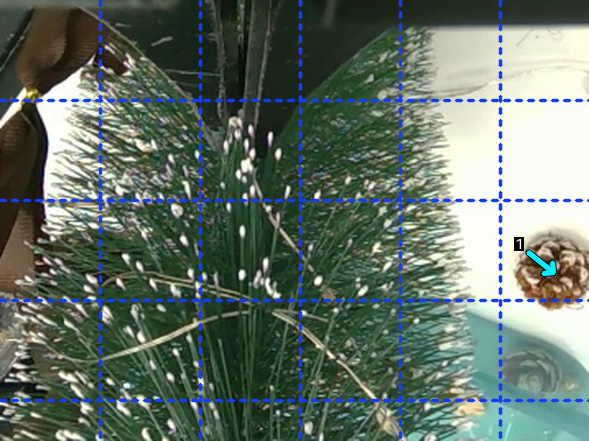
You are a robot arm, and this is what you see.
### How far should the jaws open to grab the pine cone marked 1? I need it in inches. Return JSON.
{"result_in": 1.7}

